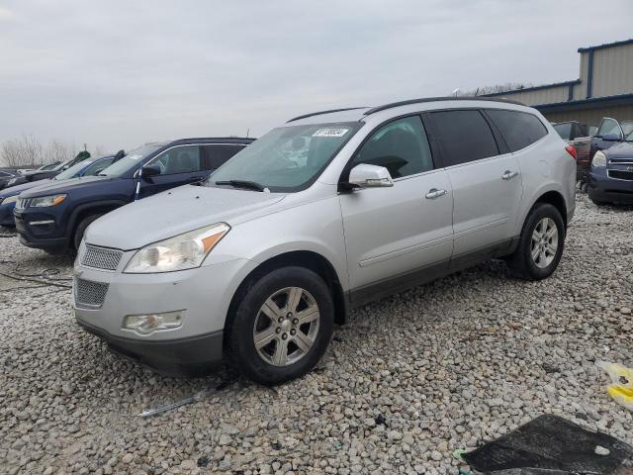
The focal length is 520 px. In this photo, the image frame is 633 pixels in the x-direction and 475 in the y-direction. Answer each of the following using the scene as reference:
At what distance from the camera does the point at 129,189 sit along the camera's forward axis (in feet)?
24.0

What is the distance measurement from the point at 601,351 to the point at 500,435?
1.38 metres

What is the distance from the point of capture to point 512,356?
3713 mm

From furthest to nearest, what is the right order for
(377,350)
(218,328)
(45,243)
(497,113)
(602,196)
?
(602,196) → (45,243) → (497,113) → (377,350) → (218,328)

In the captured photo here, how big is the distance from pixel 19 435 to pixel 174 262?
4.58 feet

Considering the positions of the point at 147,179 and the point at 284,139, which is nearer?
the point at 284,139

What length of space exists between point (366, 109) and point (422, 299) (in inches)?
71.5

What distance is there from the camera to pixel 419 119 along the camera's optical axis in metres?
4.27

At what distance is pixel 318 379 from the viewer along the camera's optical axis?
3484 mm

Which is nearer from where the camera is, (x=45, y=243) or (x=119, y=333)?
(x=119, y=333)

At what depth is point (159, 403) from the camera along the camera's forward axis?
11.0 feet

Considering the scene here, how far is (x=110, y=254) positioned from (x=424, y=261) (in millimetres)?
2298

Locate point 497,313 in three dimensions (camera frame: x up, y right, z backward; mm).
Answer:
(-648, 1555, -4473)

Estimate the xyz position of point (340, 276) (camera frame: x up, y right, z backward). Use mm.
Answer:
(-268, 166, -3586)

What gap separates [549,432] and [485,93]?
97.3ft

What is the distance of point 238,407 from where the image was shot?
3.21m

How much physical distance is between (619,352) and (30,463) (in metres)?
3.82

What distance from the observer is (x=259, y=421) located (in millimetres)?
3074

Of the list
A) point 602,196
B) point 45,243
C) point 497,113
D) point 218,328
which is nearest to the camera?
point 218,328

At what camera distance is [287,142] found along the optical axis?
14.3ft

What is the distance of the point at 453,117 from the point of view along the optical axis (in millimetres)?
4547

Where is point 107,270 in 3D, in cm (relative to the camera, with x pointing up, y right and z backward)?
(-20, -127, -316)

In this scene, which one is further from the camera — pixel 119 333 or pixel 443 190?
pixel 443 190
